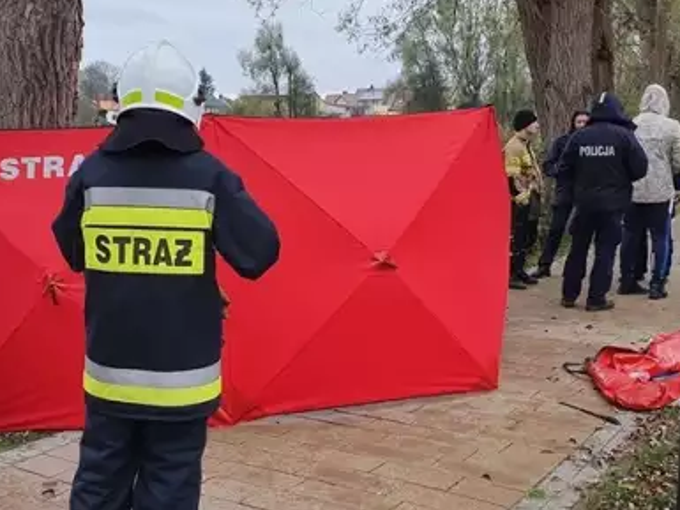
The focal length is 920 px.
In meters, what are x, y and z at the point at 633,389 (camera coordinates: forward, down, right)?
(5.85, 0.84, 1.84)

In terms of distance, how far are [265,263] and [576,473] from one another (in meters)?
2.33

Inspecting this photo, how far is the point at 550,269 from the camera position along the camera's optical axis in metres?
10.7

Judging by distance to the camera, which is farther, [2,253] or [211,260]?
[2,253]

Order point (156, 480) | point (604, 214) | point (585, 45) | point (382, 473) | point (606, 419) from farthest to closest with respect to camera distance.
point (585, 45) → point (604, 214) → point (606, 419) → point (382, 473) → point (156, 480)

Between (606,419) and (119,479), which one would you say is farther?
(606,419)

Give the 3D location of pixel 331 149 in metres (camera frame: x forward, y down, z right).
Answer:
(5.59, -0.65, -0.05)

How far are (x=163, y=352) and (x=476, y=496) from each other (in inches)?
75.4

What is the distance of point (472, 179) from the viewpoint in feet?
19.5

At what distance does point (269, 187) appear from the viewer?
210 inches

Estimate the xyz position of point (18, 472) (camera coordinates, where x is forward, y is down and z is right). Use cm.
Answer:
(460, 110, -162)

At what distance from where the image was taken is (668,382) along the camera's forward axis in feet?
19.4

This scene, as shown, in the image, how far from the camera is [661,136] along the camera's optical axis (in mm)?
8821

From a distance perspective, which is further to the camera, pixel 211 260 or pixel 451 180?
pixel 451 180

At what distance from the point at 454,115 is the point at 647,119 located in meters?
3.78

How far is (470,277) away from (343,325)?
3.15 feet

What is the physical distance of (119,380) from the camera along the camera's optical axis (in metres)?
3.15

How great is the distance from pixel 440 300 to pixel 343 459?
1.34 metres

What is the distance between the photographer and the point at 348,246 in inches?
214

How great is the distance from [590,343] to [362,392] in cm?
248

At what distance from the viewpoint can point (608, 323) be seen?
26.1ft

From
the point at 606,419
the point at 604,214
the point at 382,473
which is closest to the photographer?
the point at 382,473

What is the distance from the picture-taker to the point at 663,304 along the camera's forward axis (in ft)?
28.8
